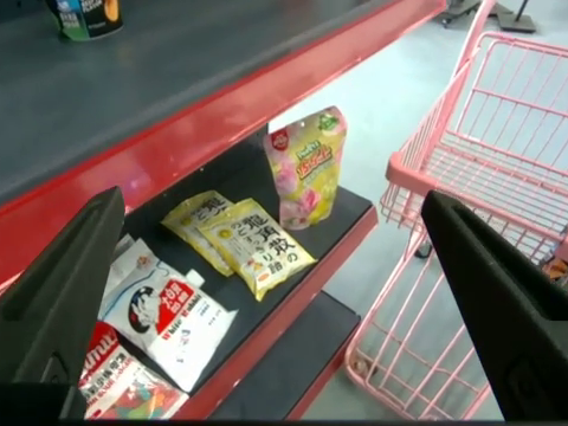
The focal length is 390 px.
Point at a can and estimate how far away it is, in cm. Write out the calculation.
Pixel: (88, 18)
Edge pixels: (57, 20), (122, 20)
Span in the image = 122 - 57 = 65 px
Physical span ≈ 5.7 cm
Distance from the camera = focal length × physical span / span in the image = 390 × 5.7 / 65 = 34.2 cm
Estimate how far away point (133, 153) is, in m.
0.245
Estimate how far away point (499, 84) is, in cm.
213.9
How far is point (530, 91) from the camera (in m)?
2.093
